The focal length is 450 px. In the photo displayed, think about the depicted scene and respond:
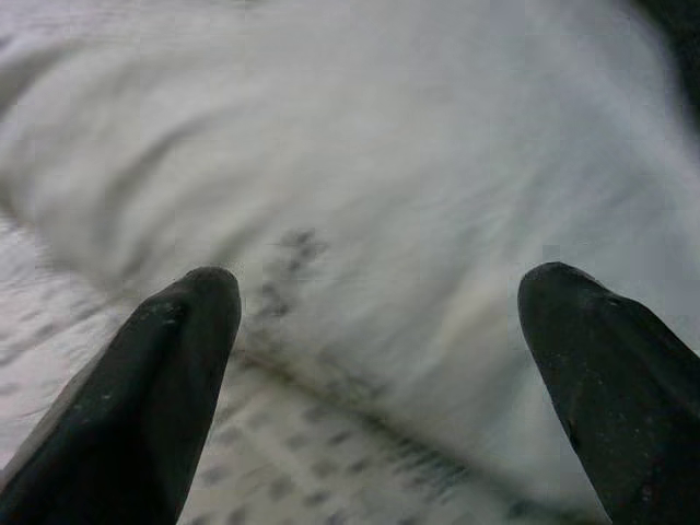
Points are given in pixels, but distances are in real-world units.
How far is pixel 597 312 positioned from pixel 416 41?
14.5cm

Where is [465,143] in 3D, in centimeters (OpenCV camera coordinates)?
(3.7, -4.0, 15.1)

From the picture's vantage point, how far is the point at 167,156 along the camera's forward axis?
0.583 ft

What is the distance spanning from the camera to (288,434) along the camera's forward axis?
211 millimetres

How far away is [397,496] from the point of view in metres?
0.20

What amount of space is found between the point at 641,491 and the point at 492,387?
7.7 centimetres

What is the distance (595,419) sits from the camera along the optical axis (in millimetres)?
74

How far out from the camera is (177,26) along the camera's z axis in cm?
19.9

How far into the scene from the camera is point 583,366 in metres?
0.08

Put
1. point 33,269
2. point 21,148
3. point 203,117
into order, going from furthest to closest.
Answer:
point 33,269 → point 21,148 → point 203,117

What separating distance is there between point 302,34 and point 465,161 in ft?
0.30

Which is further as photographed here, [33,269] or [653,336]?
[33,269]

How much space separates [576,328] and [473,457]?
9.7 cm

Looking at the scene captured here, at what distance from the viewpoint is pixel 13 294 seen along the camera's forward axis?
0.25m

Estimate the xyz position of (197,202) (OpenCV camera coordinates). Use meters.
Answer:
(-0.061, -0.023, 0.172)

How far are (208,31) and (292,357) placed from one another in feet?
0.48

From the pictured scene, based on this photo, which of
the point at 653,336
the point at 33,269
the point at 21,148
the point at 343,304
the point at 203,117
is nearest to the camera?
the point at 653,336

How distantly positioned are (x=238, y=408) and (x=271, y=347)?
0.177 feet

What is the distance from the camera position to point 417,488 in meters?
0.20

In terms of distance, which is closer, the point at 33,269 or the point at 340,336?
the point at 340,336

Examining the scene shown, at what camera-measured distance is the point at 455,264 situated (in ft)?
0.47

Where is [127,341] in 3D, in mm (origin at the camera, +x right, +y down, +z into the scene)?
(-34, 12, 66)

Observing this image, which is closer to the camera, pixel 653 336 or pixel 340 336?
pixel 653 336
